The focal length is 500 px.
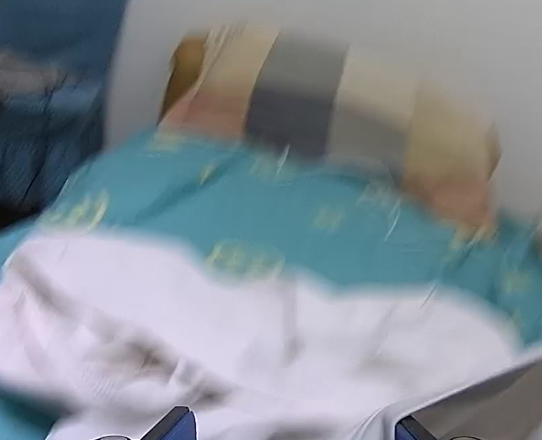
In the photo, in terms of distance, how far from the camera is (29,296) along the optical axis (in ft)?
0.928

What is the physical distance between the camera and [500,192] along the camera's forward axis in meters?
1.363

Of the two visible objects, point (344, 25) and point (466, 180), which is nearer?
point (466, 180)

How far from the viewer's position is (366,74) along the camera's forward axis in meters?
1.091

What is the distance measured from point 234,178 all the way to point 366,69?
51.2cm

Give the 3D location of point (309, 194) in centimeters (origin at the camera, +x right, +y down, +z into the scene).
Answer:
(6.1, -4.0, 79.5)

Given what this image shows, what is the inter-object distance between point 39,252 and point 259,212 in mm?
379

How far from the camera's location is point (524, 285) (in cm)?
76.3

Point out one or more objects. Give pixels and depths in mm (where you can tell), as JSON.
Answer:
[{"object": "white garment", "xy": [219, 342]}, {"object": "teal bedsheet", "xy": [299, 208], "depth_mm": 731}]

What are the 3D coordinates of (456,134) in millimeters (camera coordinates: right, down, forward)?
(426, -210, 1096)

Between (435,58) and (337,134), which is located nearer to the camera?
(337,134)

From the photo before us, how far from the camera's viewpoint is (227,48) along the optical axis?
1091 mm

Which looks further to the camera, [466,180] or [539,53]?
[539,53]

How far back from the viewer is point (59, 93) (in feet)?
3.097

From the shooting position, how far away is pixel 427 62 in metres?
1.243

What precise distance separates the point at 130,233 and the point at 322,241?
9.94 inches

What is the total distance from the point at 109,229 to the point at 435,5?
1.075 meters

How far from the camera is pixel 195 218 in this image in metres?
0.597
